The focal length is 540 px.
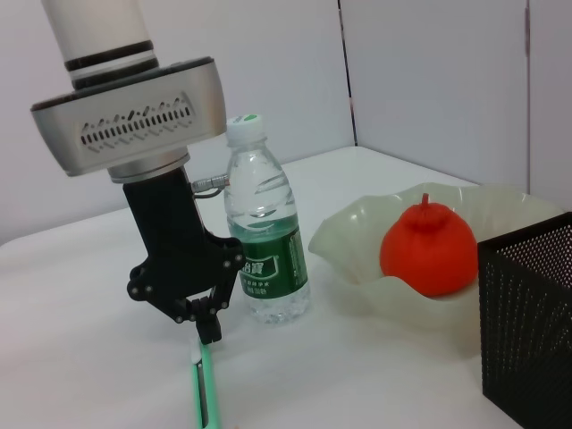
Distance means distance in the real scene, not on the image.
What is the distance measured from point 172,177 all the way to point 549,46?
40.7cm

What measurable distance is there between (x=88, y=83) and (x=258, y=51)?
596mm

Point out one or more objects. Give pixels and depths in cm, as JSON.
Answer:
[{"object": "bottle", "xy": [265, 242], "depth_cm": 44.2}]

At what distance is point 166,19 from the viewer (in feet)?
2.651

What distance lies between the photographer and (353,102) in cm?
94.9

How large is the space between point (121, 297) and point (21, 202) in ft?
1.141

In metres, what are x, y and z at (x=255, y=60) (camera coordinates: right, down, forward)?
(-0.060, -0.250, 0.873)

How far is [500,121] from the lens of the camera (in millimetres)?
631

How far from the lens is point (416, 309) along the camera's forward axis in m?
0.414

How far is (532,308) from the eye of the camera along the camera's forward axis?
28.6 cm

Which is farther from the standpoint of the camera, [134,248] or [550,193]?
[134,248]

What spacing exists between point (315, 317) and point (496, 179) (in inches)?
12.97

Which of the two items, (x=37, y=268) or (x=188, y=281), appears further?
(x=37, y=268)

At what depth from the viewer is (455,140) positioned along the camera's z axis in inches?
28.33

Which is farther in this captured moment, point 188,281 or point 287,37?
point 287,37

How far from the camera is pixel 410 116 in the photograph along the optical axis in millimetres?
801

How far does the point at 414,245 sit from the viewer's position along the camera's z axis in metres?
0.462

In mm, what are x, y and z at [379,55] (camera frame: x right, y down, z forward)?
(133, -245, 832)
